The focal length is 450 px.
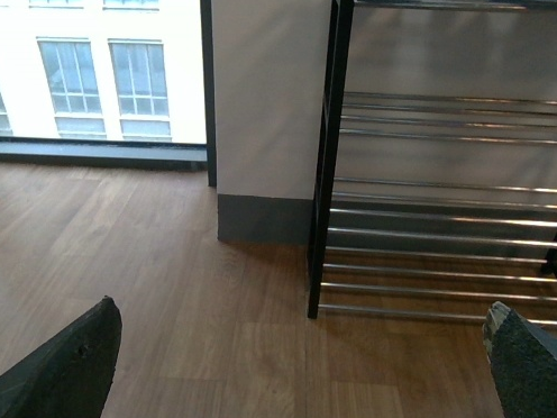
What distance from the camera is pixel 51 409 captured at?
70 millimetres

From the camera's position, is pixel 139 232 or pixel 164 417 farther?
pixel 139 232

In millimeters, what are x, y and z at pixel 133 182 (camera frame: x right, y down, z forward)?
(-437, -79, 1326)

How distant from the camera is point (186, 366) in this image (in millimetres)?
733

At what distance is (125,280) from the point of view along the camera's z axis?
2.978 ft

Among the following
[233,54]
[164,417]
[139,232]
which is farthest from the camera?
[139,232]

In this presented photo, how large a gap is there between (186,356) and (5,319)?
1.193 ft

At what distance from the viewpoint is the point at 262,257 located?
1000 mm

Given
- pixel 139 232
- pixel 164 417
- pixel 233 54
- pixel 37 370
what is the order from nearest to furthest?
pixel 37 370 < pixel 164 417 < pixel 233 54 < pixel 139 232

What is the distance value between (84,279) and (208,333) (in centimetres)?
30.7

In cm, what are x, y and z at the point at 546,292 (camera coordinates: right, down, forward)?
(54.6, 17.1, 92.8)

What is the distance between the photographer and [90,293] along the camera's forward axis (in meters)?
0.867

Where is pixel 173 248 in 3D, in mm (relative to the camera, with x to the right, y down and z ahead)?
(-241, 92, 1017)

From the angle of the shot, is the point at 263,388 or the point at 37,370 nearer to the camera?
the point at 37,370

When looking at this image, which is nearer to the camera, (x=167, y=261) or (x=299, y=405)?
(x=299, y=405)

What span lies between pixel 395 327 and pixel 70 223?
31.77 inches

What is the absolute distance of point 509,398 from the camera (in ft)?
0.293

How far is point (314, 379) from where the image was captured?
72.2 centimetres

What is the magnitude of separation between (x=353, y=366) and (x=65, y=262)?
2.105ft

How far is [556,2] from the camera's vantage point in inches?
22.51

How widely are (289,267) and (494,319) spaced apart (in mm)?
883

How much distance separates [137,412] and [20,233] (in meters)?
0.613

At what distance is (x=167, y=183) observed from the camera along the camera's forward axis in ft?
4.391
